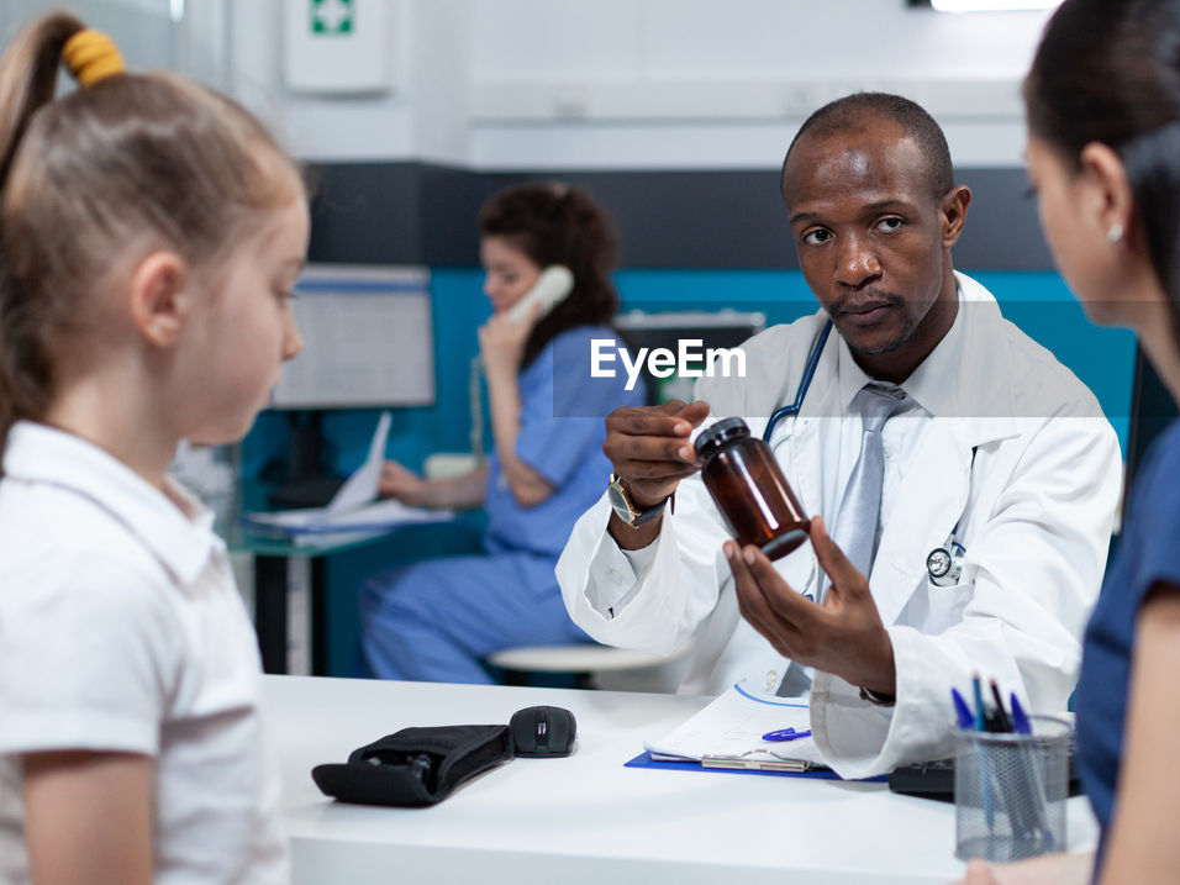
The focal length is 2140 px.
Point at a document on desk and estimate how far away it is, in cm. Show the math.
Position in the image: (351, 504)
Endpoints: (261, 531), (452, 512)
Apparent size = sqrt((452 - 261)**2 + (531 - 512)**2) = 192 px
Physical size ~ 25.9 cm
Distance from the camera = focal length * physical size / apparent size = 2140 * 25.9 / 192 = 288.7 cm
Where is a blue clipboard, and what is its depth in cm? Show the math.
Position in the image: (699, 767)
Endpoints: (626, 764), (881, 779)
Apparent size = sqrt((881 - 626)**2 + (779 - 764)**2) = 255 px
Physical size ~ 20.5 cm
Distance from the camera = focal length * physical size / apparent size = 2140 * 20.5 / 255 = 172.0 cm
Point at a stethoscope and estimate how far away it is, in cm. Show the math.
Position in the image: (941, 557)
Endpoints: (801, 370), (943, 588)
Apparent size = sqrt((943 - 801)**2 + (588 - 370)**2) = 260 px
Physical size ~ 22.9 cm
Distance from the camera = focal length * physical size / apparent size = 2140 * 22.9 / 260 = 188.5 cm
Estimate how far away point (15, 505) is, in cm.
139.8
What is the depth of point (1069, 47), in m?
1.375
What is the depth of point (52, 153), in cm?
140.0
